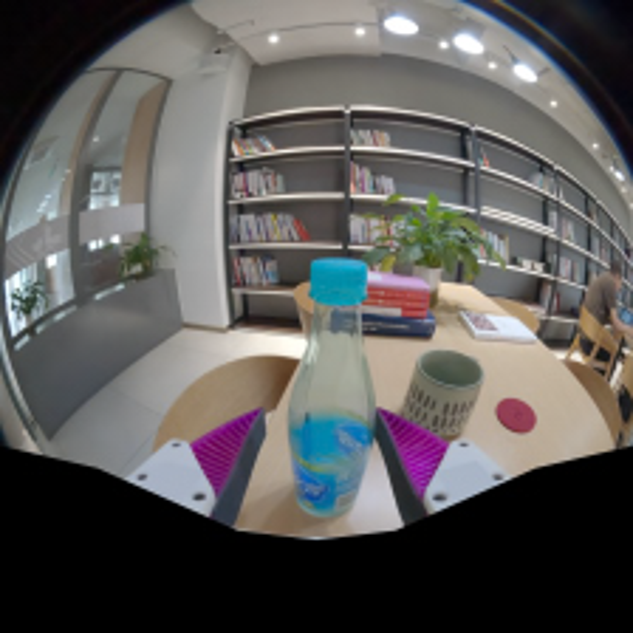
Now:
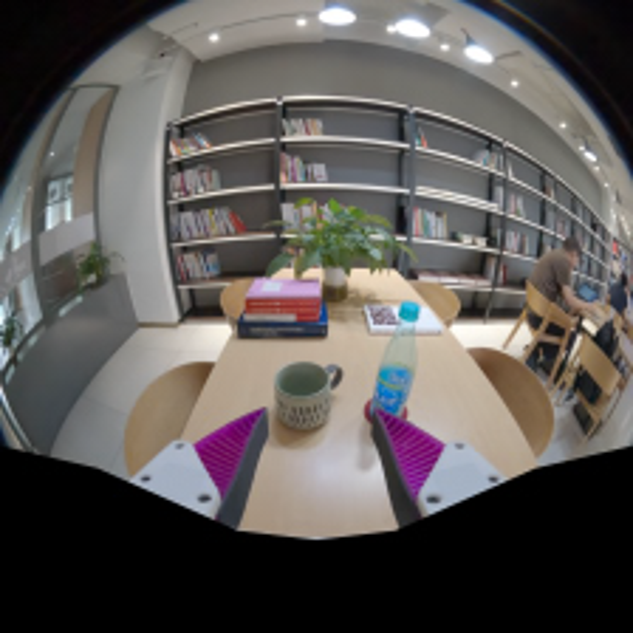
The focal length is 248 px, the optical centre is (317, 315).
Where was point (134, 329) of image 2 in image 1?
[177, 328]
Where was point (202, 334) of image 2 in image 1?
[252, 342]
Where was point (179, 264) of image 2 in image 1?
[235, 267]
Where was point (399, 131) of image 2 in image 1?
[462, 149]
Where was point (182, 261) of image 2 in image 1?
[238, 264]
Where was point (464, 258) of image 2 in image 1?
[523, 284]
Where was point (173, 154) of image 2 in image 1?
[236, 153]
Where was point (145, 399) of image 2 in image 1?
[196, 393]
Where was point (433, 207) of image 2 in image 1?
[496, 230]
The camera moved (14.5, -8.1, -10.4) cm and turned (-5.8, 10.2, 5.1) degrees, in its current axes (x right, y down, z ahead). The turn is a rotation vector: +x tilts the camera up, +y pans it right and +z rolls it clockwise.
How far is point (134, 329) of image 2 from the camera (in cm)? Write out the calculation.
In image 1: (177, 328)
Lens distortion: too large to triangulate
Depth by eye ≈ 209.9 cm
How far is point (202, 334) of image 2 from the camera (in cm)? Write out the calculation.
In image 1: (252, 342)
Lens distortion: too large to triangulate
Depth by eye ≈ 211.3 cm
